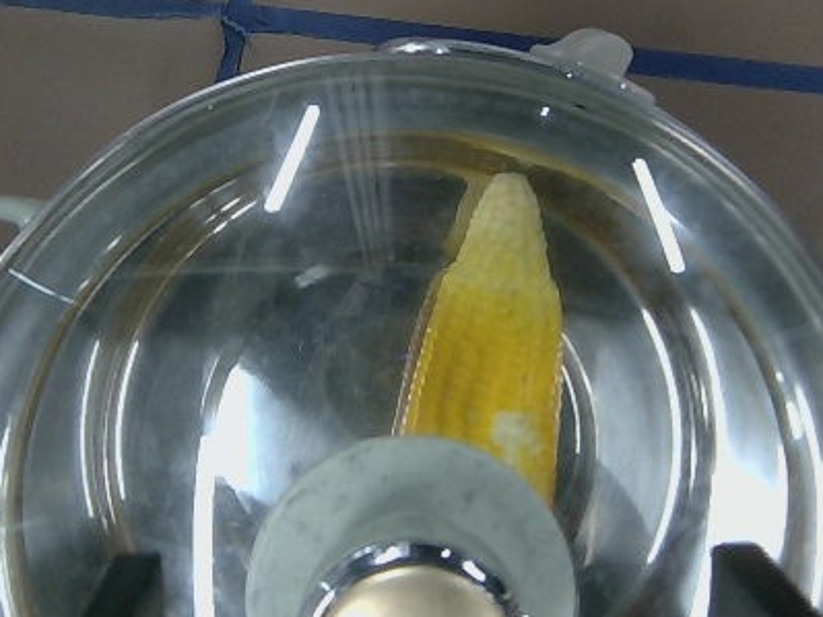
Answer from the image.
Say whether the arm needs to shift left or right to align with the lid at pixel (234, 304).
left
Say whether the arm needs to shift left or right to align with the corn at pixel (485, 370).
right
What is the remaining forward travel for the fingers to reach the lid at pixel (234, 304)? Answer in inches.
about 6.1 in
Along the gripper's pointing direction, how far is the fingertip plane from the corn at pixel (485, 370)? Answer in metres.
about 0.118 m
